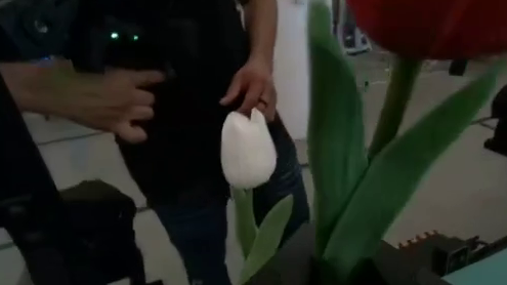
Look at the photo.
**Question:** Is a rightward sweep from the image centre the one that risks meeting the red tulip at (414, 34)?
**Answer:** yes

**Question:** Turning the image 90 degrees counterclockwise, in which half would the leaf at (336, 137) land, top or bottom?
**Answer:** top

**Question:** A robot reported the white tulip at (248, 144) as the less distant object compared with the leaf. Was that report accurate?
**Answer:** no

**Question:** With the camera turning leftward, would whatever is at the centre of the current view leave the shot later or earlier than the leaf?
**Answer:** later

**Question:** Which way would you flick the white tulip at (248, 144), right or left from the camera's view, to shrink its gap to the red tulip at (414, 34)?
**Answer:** right

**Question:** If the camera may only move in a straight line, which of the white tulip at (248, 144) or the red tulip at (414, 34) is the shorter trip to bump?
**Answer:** the red tulip

